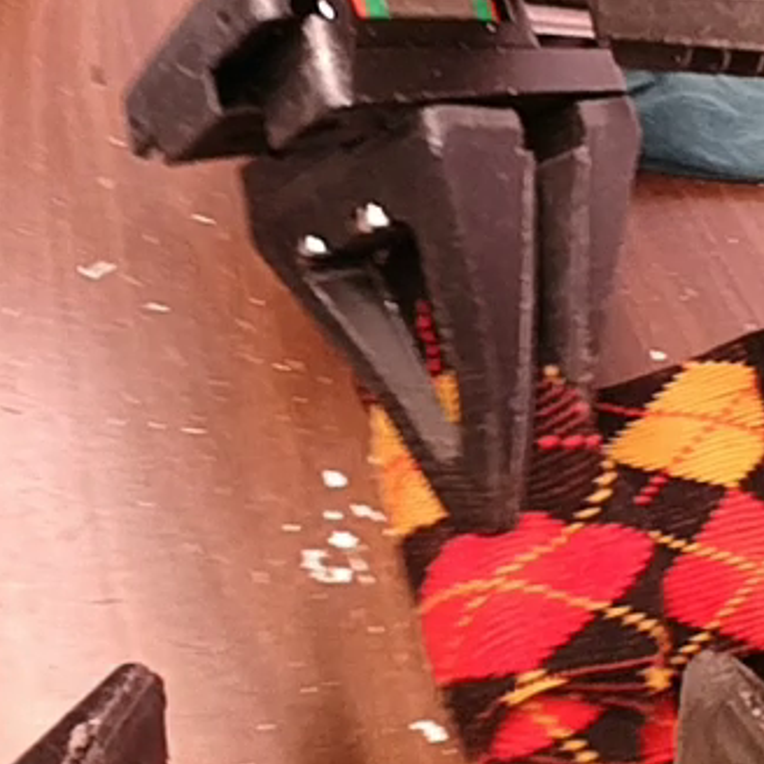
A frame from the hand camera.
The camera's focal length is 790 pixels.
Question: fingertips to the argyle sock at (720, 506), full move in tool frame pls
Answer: Right: 0.069 meters, down: 0.028 meters, forward: 0.073 meters.

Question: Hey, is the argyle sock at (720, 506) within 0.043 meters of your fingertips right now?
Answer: No.

